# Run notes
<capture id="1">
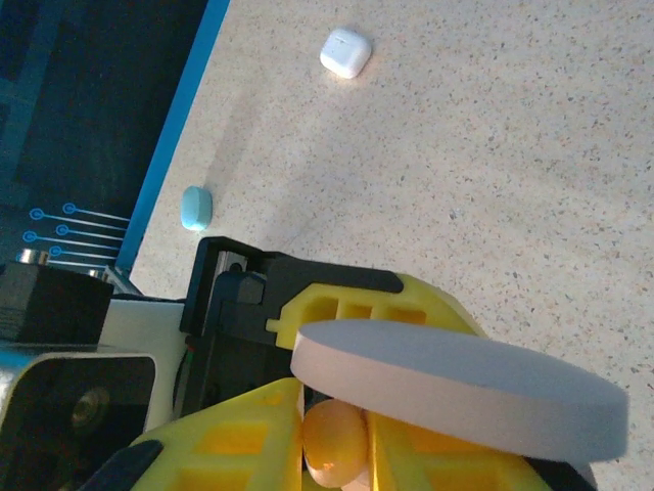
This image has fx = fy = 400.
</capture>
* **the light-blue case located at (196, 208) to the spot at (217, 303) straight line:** 0.44 m
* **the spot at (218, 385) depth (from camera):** 0.13 m
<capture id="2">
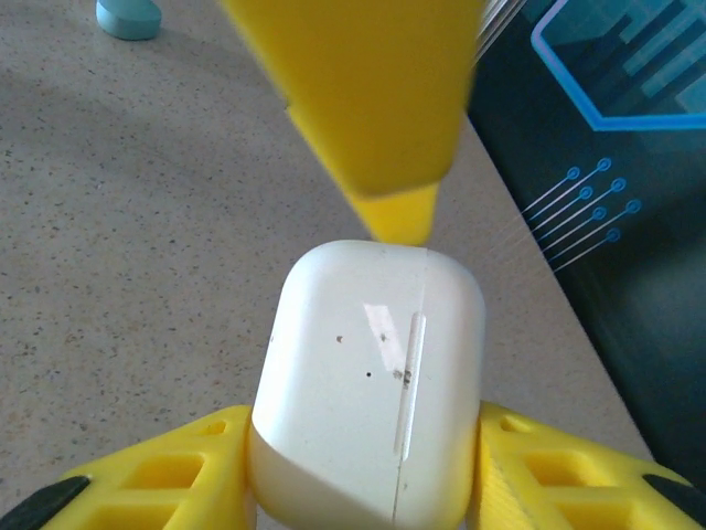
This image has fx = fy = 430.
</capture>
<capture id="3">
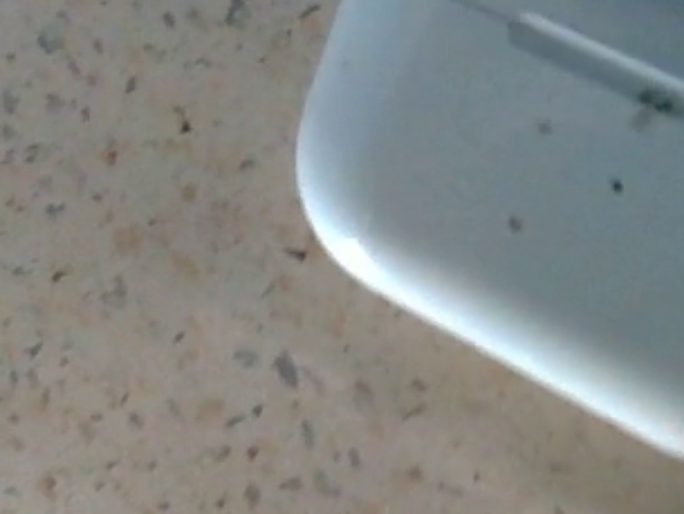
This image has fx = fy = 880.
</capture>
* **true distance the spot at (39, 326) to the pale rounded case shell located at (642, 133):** 0.09 m
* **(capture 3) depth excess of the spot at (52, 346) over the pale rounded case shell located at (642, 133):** 0.06 m
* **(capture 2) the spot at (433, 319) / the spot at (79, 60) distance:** 0.44 m
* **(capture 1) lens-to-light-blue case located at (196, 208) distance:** 0.53 m
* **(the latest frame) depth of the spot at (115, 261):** 0.12 m
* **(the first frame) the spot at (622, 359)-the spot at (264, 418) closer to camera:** the spot at (264, 418)
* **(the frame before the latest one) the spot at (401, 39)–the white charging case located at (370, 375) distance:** 0.05 m
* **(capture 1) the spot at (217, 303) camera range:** 0.12 m
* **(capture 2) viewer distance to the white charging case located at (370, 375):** 0.08 m
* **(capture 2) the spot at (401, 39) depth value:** 0.05 m
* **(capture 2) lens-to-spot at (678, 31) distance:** 0.53 m
